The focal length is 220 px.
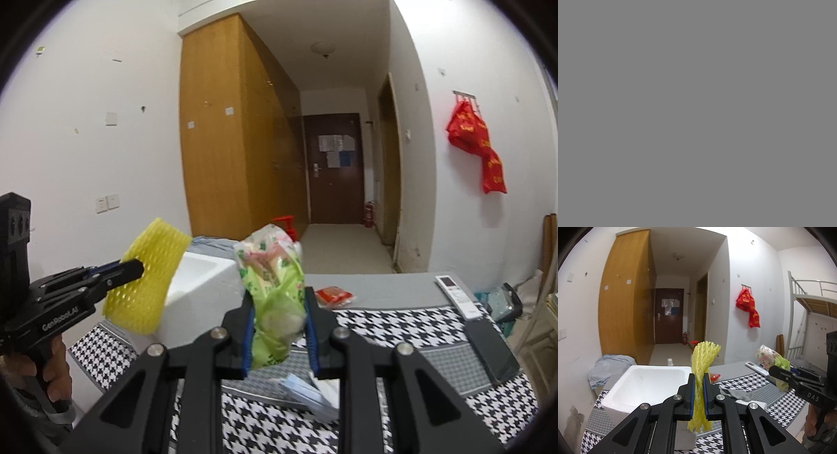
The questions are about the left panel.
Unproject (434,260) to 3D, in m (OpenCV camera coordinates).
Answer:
(1.033, 0.148, 1.149)

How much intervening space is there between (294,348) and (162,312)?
0.23 meters

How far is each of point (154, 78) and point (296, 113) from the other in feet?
7.96

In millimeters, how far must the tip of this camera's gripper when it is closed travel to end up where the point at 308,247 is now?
2826

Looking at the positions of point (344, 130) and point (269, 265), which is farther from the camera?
point (344, 130)

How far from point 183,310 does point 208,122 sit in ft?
5.21

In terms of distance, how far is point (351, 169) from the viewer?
3.55 metres

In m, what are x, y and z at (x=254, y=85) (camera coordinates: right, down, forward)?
(-0.216, -1.299, 1.491)

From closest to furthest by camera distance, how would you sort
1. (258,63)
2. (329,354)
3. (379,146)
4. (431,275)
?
(329,354) < (431,275) < (258,63) < (379,146)

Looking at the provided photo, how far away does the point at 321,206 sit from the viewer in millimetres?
3916

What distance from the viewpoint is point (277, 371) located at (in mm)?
291

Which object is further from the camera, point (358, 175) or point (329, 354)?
point (358, 175)

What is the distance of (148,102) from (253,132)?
87.7cm

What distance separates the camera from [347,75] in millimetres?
2523

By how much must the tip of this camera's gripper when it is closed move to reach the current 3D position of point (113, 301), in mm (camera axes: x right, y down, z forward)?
(-151, 21, 15)

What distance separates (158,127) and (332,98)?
3.20m

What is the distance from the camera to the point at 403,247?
5.922 feet

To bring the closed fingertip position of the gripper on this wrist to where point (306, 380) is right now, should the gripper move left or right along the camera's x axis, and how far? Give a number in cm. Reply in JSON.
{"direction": "right", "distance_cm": 3.9}

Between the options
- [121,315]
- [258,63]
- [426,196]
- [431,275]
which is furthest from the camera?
[258,63]

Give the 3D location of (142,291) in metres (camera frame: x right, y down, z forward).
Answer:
(-0.131, 0.051, 0.170)

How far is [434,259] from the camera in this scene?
45.17 inches

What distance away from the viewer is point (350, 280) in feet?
1.76

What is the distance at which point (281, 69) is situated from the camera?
87.42 inches

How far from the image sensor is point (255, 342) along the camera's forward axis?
9.6 centimetres

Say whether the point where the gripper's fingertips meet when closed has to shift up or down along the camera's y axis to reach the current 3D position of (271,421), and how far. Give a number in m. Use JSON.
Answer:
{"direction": "down", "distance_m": 0.203}

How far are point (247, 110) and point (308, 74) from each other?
2056 mm

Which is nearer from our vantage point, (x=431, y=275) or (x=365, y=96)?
(x=431, y=275)
